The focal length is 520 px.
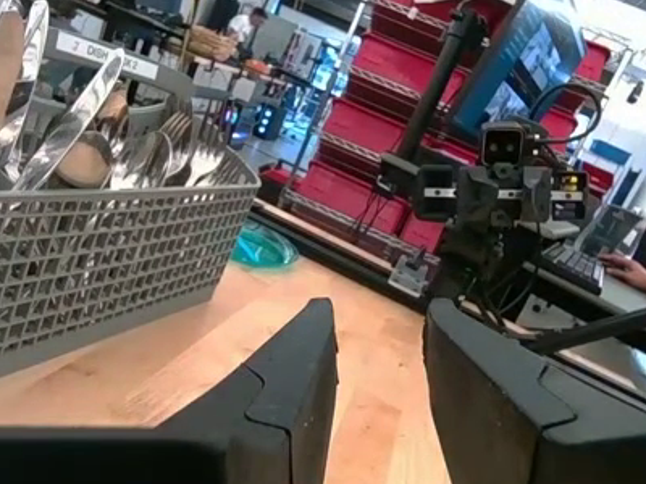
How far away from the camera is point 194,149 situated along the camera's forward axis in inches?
18.42

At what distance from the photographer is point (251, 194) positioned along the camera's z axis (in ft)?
1.618

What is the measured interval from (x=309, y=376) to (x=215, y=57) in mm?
5026

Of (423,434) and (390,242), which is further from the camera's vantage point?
(390,242)

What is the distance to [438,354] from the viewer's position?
3.63 inches

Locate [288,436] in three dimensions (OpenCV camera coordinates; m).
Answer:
(-0.004, 0.021, 0.057)

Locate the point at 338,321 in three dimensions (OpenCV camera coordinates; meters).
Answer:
(0.018, 0.093, 0.612)

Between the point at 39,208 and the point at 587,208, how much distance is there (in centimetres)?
52.6

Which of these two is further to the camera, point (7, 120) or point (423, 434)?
point (423, 434)

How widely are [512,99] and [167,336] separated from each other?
1.205m

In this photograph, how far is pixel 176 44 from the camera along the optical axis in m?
4.242

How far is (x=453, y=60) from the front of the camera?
4.159 feet

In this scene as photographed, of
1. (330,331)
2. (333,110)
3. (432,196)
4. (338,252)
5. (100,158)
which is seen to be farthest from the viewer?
(333,110)

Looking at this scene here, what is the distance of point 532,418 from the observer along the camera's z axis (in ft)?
0.200

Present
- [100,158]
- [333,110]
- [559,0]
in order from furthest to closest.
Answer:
[333,110]
[559,0]
[100,158]

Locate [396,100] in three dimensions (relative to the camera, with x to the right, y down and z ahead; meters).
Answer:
(0.349, -0.670, 2.465)

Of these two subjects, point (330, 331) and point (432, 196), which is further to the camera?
point (432, 196)

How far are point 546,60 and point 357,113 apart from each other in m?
1.277

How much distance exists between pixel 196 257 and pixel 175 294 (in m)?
0.038

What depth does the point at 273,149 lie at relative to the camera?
5.355 metres

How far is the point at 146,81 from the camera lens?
43.3 cm

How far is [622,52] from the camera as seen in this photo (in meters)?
2.427

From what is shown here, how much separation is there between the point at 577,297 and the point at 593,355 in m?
0.268
